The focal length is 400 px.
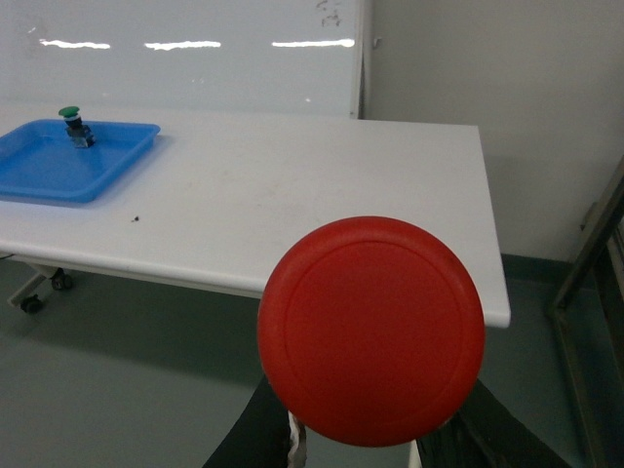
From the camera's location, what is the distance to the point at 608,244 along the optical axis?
3.383ft

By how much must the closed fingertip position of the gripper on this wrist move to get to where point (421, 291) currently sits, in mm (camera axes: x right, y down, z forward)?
(8, -15, -37)

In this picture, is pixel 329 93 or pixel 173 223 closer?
pixel 173 223

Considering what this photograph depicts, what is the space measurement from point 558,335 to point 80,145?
1351mm

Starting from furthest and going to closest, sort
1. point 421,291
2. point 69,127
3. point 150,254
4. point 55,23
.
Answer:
point 55,23, point 69,127, point 150,254, point 421,291

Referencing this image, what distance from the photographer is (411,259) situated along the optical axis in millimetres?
63

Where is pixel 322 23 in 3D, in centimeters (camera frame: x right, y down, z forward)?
(0.3, -44.9, 79.0)

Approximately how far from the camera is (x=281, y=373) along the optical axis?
6.3cm

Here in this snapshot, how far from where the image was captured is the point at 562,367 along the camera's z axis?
1.16m

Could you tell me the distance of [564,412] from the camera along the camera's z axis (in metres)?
1.06

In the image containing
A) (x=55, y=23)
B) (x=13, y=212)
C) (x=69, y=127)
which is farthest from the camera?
(x=55, y=23)

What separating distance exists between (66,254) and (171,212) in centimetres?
15.4

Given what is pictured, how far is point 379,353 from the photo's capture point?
0.06m

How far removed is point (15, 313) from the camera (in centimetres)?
142.3

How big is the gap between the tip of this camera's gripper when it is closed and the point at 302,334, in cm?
3.9

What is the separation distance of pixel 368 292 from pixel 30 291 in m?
1.72

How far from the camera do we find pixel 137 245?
561mm

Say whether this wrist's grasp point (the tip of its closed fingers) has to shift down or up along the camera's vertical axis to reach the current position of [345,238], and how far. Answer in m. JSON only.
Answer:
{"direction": "up", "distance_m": 0.024}

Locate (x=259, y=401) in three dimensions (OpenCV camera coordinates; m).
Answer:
(-0.011, 0.029, 0.072)

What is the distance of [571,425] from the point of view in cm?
103.3

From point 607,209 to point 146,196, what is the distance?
105.4cm

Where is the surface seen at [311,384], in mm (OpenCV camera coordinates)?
(-1, 22, 63)

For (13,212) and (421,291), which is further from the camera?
(13,212)

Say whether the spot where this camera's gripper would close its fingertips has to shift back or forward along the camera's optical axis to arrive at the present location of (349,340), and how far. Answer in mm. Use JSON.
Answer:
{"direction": "back", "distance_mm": 38}

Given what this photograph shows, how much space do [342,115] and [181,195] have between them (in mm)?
397

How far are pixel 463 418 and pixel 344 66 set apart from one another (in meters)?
0.84
